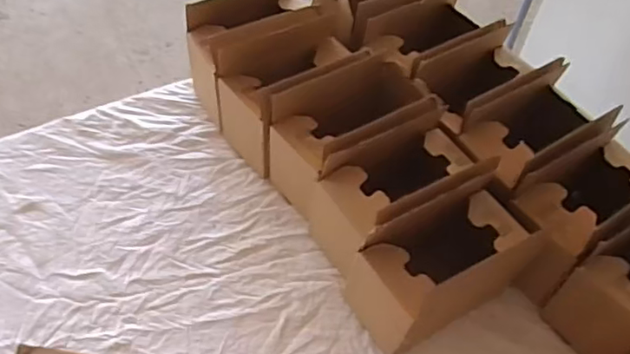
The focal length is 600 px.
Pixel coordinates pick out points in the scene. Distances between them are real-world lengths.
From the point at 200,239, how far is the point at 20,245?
0.24 m

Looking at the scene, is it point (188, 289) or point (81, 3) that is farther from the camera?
point (81, 3)

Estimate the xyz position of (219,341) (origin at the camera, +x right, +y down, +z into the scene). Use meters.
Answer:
(-0.120, 0.207, 0.760)

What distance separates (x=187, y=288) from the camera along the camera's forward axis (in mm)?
802

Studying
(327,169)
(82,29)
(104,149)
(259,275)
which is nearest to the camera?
(327,169)

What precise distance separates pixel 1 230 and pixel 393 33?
63.4 centimetres

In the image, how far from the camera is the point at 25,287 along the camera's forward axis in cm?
77.6

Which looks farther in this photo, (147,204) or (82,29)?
(82,29)

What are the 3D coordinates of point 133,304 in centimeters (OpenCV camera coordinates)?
(-23.7, 16.6, 77.8)

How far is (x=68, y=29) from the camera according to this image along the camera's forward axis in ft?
7.16

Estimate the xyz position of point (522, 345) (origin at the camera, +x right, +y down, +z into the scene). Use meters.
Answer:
(0.268, 0.218, 0.789)

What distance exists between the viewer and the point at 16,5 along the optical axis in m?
2.21

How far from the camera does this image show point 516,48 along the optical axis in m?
1.36

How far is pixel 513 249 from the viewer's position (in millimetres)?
702

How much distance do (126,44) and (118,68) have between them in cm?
15.4

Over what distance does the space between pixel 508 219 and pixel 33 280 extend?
24.14 inches

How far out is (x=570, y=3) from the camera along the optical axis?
1240 mm

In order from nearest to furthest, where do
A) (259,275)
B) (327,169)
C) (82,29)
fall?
(327,169)
(259,275)
(82,29)

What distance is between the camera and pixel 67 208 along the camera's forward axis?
857mm

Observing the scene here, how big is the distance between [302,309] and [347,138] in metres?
0.24

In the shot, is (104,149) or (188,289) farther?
(104,149)

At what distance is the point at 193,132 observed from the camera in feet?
3.12

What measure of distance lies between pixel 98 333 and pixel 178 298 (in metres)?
0.11
